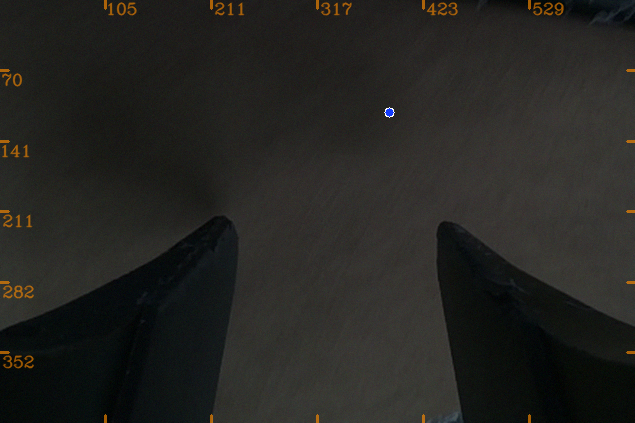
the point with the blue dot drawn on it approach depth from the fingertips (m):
0.041
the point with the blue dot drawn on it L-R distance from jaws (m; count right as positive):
0.014
